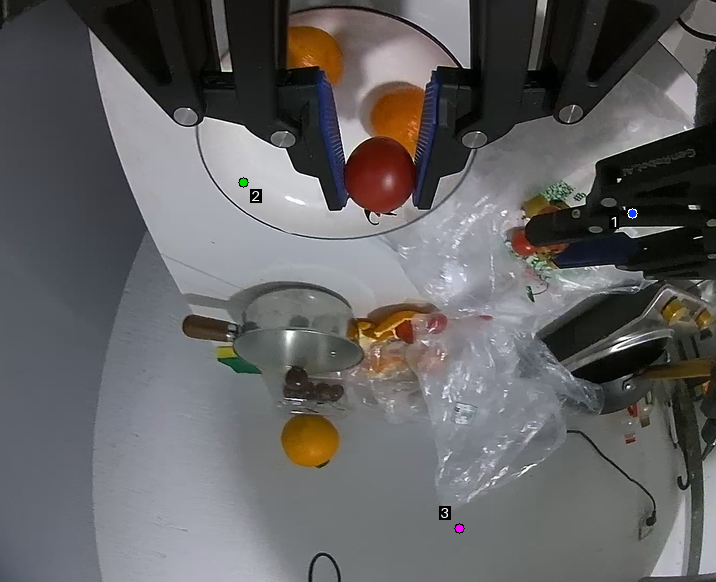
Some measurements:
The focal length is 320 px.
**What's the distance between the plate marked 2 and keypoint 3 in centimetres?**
About 72.1 cm

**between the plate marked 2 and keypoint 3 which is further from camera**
Keypoint 3

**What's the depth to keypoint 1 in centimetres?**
About 9.4 cm

